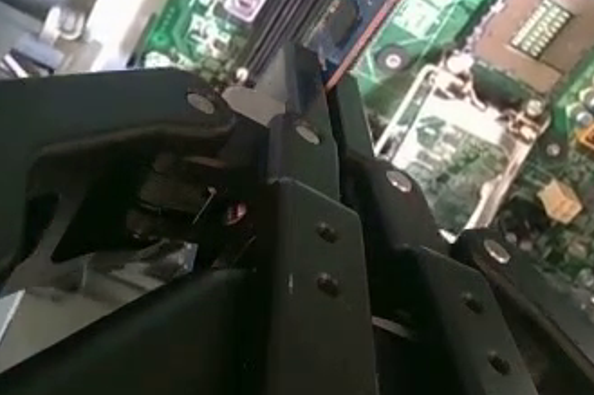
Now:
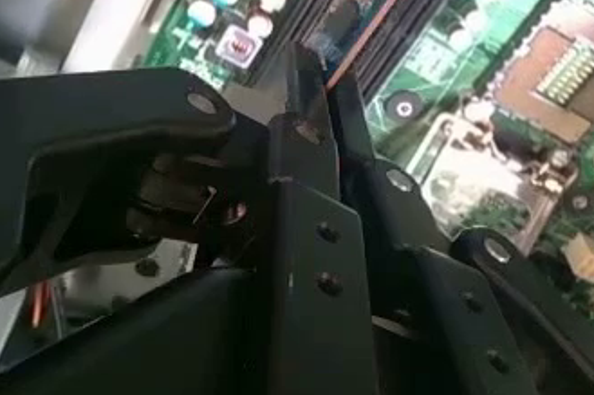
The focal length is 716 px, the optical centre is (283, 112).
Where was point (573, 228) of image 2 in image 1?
[548, 174]
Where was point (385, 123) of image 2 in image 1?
[376, 74]
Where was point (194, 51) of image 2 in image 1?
[204, 7]
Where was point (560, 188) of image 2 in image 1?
[534, 135]
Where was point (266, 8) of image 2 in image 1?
out of view
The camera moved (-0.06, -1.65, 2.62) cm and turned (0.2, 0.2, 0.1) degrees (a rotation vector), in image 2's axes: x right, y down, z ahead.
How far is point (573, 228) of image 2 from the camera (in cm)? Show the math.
Same point in image 1: (548, 174)
Lens distortion: small
Corrected for the turn = (548, 174) rotated by (-0.2, -0.2, -0.1) degrees = (545, 176)
Shift in y = 176 - 228 = -52 px
Pixels from centre = 176 - 112 = 64 px
Depth = (focal length × move down - pixels from centre × move ahead) / shift = (716 × (-1.65) - 64 × 2.62) / (-52) = (-1181.4 - 167.68) / (-52) = -1349.08 / (-52) = 25.9 cm
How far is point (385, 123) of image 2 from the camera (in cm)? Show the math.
Same point in image 1: (376, 74)
Lens distortion: small
Corrected for the turn = (376, 74) rotated by (-0.2, -0.2, -0.1) degrees = (373, 76)
Shift in y = 76 - 123 = -47 px
Pixels from centre = 76 - 112 = -36 px
Depth = (focal length × move down - pixels from centre × move ahead) / shift = (716 × (-1.65) - (-36) × 2.62) / (-47) = (-1181.4 - (-94.32)) / (-47) = -1087.08 / (-47) = 23.1 cm
